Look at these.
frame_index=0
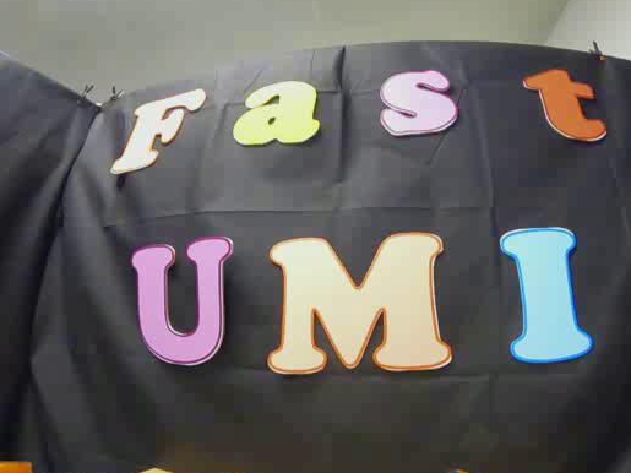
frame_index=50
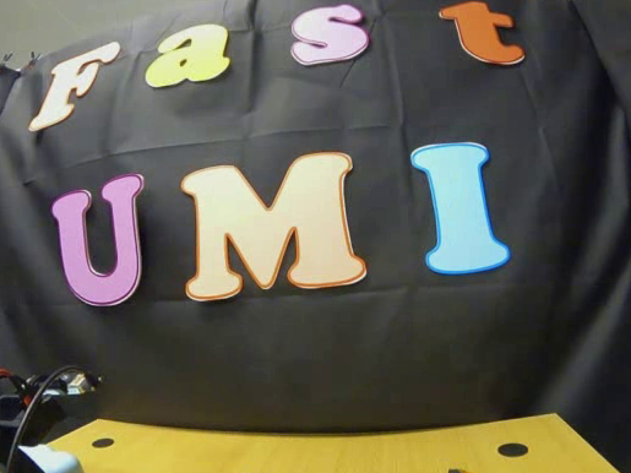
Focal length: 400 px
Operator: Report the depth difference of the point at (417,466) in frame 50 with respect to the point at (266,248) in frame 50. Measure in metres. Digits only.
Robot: -0.248
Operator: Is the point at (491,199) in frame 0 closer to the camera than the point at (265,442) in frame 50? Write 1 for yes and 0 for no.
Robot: 0
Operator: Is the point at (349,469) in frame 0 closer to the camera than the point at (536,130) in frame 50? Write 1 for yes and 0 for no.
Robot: 1
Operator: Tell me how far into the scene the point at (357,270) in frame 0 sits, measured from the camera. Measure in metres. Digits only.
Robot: 0.824
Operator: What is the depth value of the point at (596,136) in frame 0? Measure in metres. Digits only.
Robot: 0.852
